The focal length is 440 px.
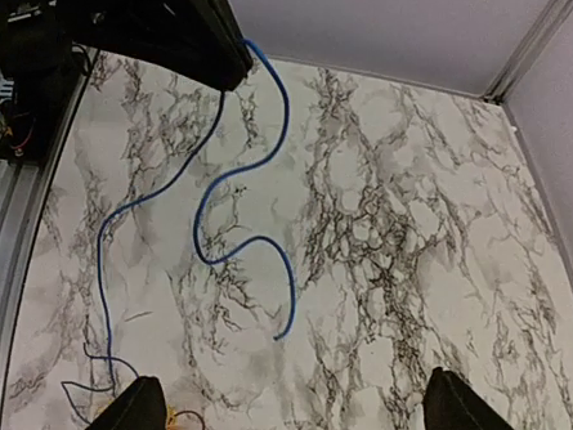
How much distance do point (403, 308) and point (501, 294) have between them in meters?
0.152

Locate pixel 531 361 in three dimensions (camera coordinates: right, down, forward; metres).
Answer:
(0.304, 0.190, 0.482)

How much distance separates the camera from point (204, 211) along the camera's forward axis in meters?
0.487

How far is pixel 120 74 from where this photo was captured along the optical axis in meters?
0.564

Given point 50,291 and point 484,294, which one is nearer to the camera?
point 50,291

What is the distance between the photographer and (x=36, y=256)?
1.339ft

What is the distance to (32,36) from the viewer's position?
15.14 inches

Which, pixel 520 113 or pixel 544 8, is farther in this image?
pixel 520 113

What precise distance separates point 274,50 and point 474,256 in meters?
0.463

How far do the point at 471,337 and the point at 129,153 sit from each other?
460mm

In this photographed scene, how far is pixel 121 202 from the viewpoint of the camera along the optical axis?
0.467 meters

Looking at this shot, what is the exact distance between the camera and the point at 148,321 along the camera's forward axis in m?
0.409

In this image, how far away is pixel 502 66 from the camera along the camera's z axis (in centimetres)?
75.7

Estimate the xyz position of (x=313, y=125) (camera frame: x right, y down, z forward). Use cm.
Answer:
(3.7, -12.2, 59.8)

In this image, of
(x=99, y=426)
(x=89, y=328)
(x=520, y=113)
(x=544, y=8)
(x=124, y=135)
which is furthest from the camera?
(x=520, y=113)

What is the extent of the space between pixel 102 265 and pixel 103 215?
59 mm

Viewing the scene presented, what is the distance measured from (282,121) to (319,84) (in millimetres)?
111

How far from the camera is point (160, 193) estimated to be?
1.592ft

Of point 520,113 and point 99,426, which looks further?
point 520,113

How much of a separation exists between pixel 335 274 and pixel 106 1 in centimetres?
38.9

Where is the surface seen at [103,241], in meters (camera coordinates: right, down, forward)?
(-0.191, 0.030, 0.438)

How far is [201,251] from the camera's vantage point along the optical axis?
46.2cm

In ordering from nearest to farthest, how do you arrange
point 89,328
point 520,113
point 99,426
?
point 99,426 → point 89,328 → point 520,113
